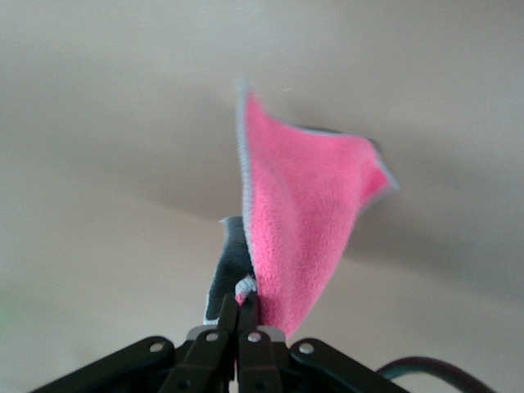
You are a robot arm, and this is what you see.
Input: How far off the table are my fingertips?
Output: 23.4 cm
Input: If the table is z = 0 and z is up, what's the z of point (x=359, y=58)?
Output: 0.0 cm
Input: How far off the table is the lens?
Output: 36.1 cm
